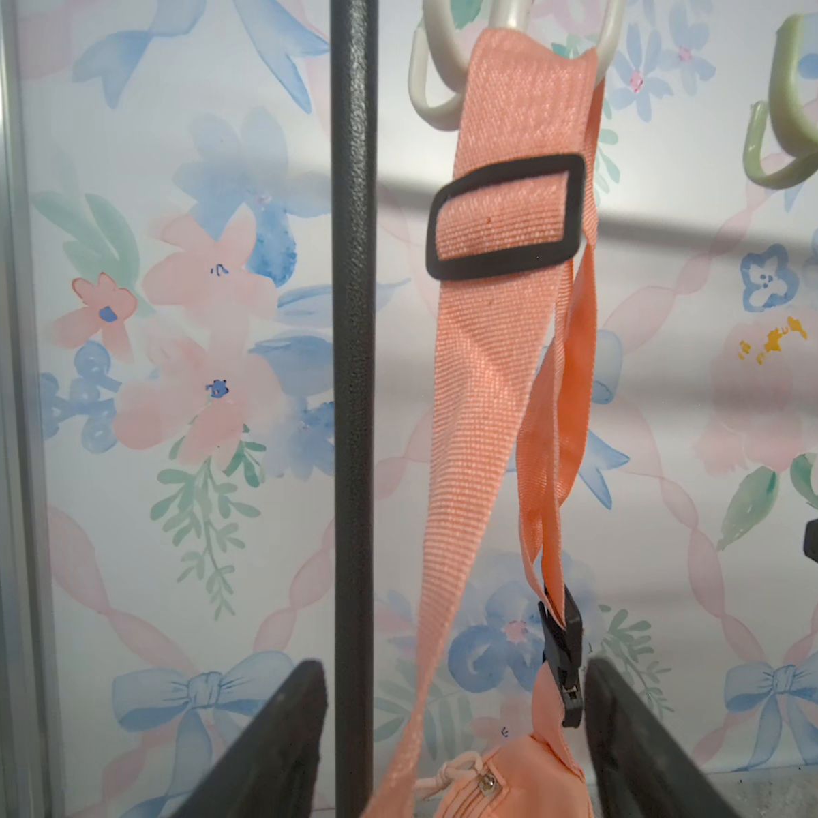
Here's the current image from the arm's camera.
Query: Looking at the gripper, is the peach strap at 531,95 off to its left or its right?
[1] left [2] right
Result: 2
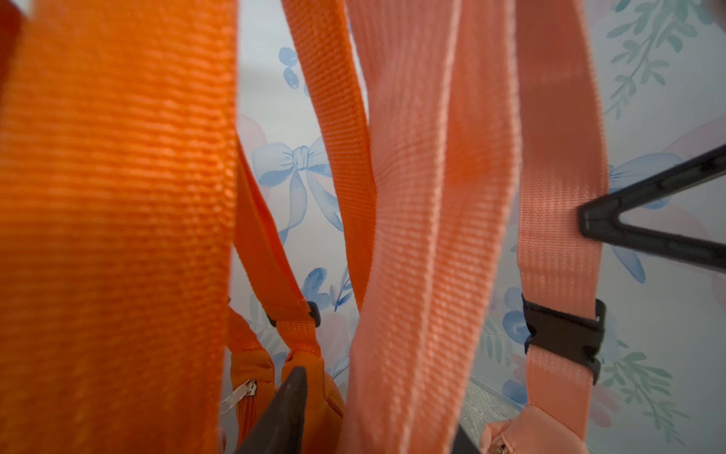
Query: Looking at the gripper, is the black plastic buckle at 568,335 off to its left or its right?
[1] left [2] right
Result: 2
